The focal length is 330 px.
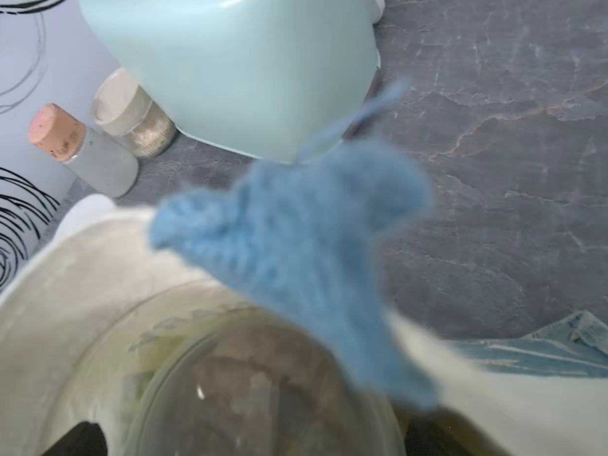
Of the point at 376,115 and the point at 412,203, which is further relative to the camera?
the point at 376,115

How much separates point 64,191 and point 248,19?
0.50 meters

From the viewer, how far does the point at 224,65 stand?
0.22 meters

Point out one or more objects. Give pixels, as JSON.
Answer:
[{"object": "blue strap handle", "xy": [303, 241]}]

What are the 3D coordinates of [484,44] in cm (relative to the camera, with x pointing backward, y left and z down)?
(-30.8, -14.6, -14.0)

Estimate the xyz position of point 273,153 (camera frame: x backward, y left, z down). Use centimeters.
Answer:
(-30.0, 3.0, -6.2)

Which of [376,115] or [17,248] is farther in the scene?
[17,248]

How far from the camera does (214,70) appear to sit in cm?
22.8

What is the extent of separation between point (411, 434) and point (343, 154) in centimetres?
24.1

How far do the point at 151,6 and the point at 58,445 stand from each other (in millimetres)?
235

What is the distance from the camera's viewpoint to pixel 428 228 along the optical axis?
0.27 meters

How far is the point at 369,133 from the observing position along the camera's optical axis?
0.31 m

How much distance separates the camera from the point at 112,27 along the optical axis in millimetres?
243

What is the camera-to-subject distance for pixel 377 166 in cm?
29.7

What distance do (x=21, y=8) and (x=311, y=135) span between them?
0.46 m

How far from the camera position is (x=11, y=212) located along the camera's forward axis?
1.506ft

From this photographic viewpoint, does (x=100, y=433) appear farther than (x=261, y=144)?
No

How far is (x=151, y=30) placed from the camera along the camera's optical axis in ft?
0.72
